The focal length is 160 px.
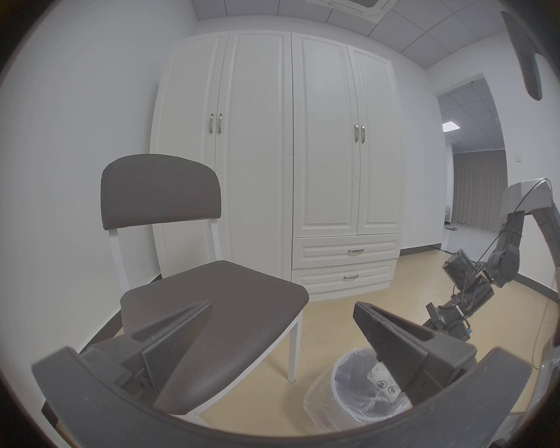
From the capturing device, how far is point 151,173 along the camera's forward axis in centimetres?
35.3

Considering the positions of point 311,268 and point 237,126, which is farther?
point 311,268

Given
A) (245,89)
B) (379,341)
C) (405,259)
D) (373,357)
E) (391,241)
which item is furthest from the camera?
(405,259)

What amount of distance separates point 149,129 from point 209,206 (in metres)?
0.97

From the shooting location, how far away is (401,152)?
83.2 cm

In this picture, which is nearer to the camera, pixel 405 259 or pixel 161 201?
pixel 161 201

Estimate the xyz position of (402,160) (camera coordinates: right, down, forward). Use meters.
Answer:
(0.816, -0.432, 0.843)

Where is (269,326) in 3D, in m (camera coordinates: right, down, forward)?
(-0.019, 0.183, 0.249)

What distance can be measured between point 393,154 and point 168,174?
1190mm

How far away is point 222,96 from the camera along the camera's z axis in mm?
665

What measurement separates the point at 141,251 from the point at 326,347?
3.996 ft

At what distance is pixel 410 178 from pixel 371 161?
118.9cm

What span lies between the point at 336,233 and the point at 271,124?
690mm

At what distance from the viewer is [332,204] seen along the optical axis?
0.84 m

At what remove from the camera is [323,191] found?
82.2cm

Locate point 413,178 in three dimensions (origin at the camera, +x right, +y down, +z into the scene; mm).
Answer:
(1585, -548, 1474)

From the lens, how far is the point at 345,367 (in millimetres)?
312

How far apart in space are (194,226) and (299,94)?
2.970 ft

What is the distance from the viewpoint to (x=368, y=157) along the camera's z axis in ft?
2.68

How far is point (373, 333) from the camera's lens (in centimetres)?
6.3

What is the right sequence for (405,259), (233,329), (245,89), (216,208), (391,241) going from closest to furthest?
(233,329) → (216,208) → (245,89) → (391,241) → (405,259)

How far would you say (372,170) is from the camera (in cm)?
83.4
